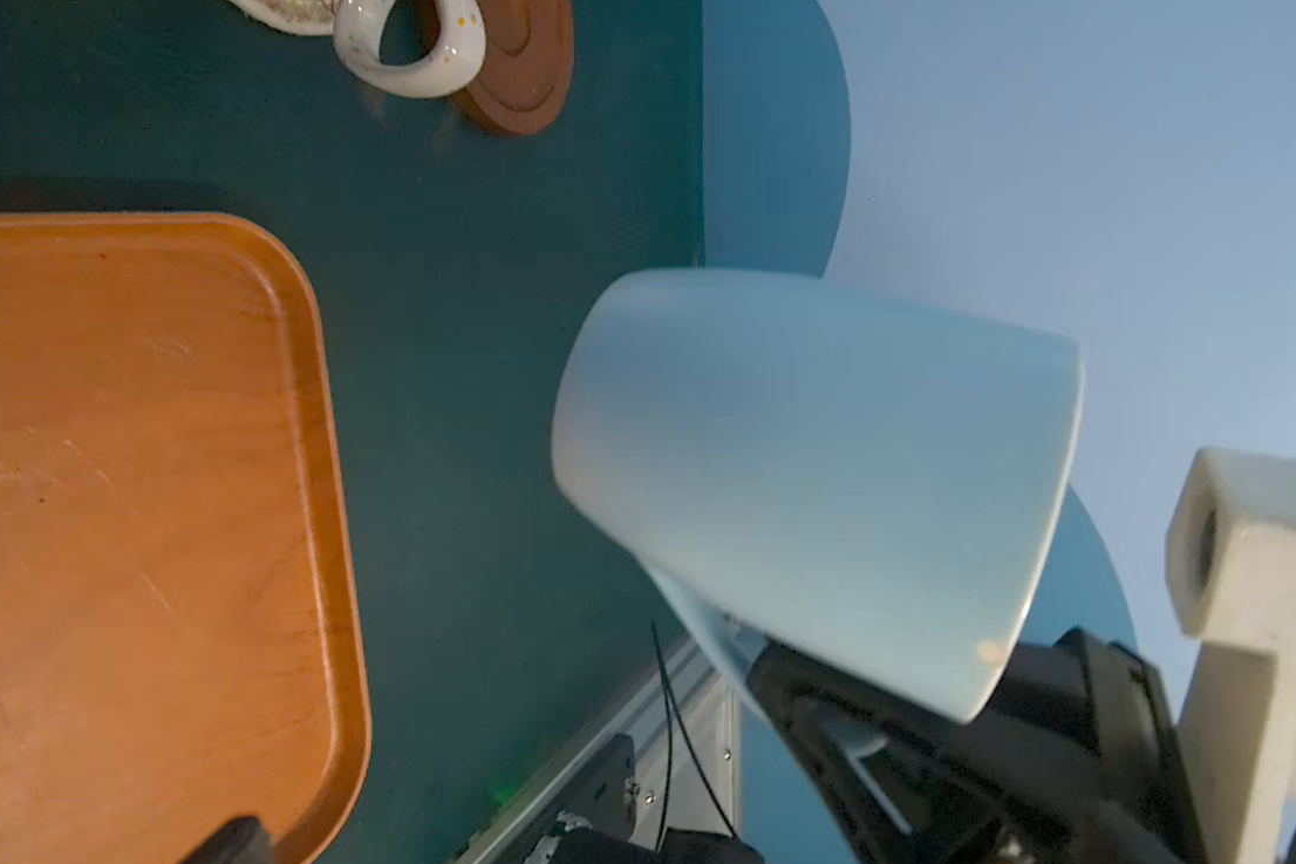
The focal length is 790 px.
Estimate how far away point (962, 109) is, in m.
0.558
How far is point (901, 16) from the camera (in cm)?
56.0
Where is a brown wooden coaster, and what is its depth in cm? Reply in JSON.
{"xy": [518, 90], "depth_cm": 38.5}
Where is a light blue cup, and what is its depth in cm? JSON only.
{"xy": [816, 442], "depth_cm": 16.2}
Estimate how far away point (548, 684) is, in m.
0.451
